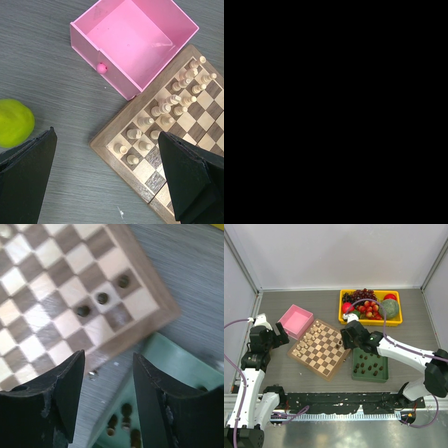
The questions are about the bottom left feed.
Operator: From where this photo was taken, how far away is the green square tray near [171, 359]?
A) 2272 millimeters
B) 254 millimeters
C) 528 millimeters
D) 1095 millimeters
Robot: B
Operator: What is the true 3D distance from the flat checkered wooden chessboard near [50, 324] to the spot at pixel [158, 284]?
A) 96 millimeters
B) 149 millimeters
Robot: B
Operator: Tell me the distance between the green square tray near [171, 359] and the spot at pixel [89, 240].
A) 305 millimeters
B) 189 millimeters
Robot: B
